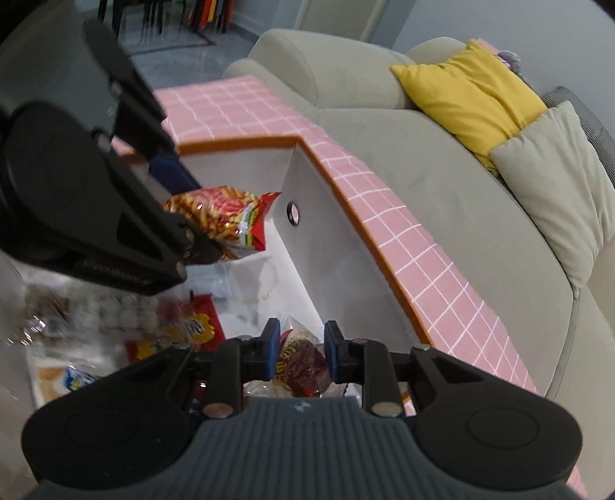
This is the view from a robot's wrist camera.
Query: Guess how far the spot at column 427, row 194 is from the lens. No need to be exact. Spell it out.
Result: four hundred forty-six millimetres
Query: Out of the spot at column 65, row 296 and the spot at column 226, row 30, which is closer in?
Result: the spot at column 65, row 296
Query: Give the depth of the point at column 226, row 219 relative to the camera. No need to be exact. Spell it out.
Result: one hundred forty-five millimetres
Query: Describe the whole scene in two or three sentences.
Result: A black gripper holds a shiny red and orange packet over a light-coloured bin containing other packets and clear plastic wrapping. The bin rests on a pink checked surface. Behind it is a pale sofa with yellow and off-white cushions.
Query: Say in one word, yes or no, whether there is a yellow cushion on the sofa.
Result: Yes
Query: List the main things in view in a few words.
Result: Gripper, bin, packets, checked cloth, sofa, cushions
